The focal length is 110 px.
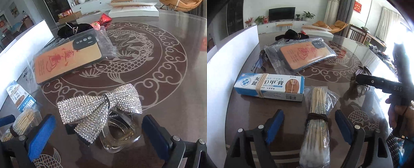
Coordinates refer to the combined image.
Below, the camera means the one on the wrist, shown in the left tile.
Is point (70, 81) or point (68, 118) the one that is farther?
point (70, 81)

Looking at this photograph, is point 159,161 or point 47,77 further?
point 47,77

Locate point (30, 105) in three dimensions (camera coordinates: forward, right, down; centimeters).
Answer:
(16.7, -13.8, 4.1)

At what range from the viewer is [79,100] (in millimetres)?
109

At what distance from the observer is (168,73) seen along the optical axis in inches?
6.04

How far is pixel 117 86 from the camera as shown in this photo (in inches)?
6.43

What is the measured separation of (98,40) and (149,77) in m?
0.135

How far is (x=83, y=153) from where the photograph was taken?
0.112 meters

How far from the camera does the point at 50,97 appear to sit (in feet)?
0.611

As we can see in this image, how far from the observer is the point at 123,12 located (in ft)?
1.154

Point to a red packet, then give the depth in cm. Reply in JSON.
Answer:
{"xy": [104, 18], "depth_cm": 34.4}

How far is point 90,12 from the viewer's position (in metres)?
2.451

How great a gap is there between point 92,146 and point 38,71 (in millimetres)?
211

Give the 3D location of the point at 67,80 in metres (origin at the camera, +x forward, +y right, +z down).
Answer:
(0.203, -0.071, -0.007)

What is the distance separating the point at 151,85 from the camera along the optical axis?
14.9 centimetres

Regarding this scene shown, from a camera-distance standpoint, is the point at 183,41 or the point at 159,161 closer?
the point at 159,161

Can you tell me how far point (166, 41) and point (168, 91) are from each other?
0.463 feet

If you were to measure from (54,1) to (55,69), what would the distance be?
360.8 centimetres

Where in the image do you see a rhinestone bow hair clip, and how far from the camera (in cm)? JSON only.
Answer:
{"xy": [100, 108], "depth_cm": 10.6}

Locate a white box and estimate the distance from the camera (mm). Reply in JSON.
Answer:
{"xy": [134, 10], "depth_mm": 335}

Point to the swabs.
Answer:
(26,119)
